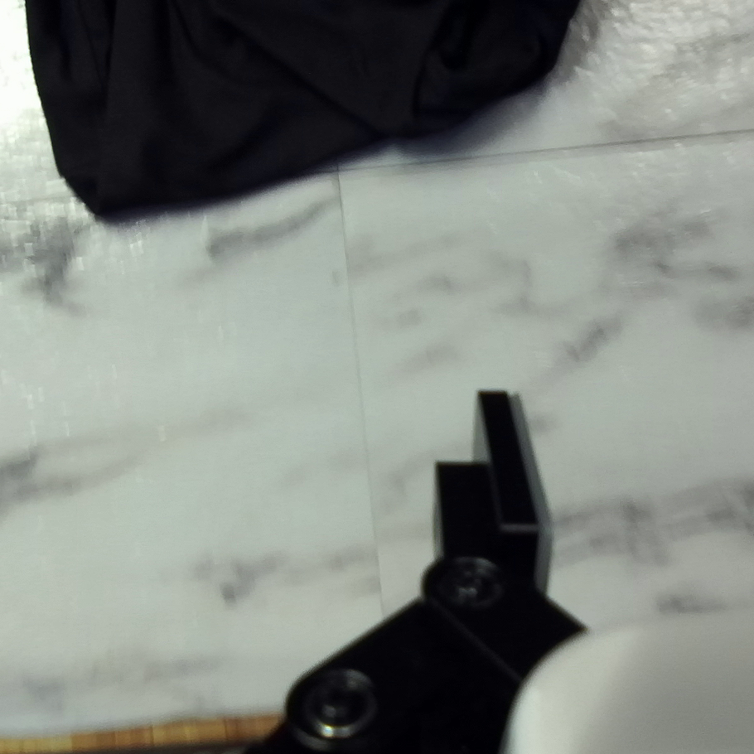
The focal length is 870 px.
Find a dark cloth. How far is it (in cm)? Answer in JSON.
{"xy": [229, 70], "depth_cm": 40.9}
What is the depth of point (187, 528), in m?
0.454
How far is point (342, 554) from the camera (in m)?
0.454
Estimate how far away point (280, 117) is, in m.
0.409
